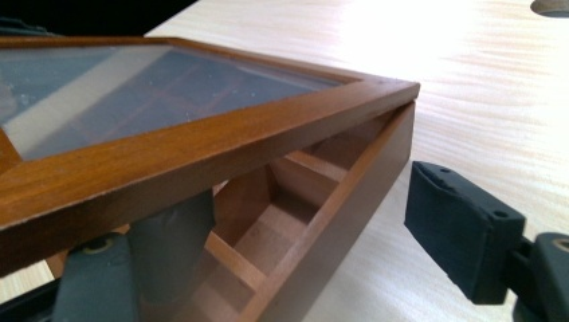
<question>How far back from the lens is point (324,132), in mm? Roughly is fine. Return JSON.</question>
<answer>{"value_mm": 105}</answer>
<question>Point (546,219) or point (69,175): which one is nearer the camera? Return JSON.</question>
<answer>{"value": "point (69,175)"}</answer>
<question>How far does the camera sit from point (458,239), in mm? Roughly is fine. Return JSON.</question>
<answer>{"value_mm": 74}</answer>
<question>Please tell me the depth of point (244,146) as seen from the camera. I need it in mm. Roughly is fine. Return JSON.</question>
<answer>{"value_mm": 78}</answer>
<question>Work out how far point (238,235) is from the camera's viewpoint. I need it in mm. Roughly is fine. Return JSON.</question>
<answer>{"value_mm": 191}</answer>
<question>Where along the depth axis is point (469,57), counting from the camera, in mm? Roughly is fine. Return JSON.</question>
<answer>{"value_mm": 259}</answer>
